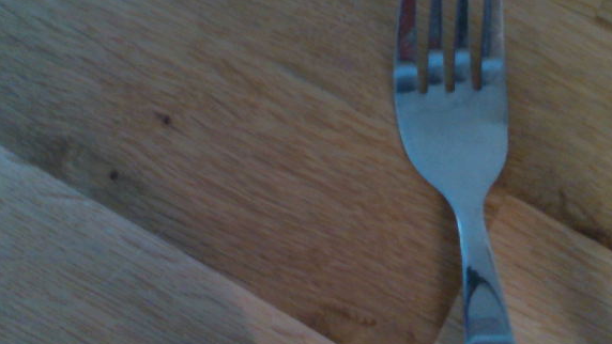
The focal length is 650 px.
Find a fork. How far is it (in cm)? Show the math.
Pixel: (454, 130)
Edges: (401, 136), (507, 132)
Apparent size = sqrt((507 - 401)**2 + (136 - 132)**2) = 106 px
Actual size ~ 2.7 cm
Depth = focal length * actual size / apparent size = 650 * 2.7 / 106 = 16.6 cm
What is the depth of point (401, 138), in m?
0.166
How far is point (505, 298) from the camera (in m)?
0.160
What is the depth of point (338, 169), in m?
0.165
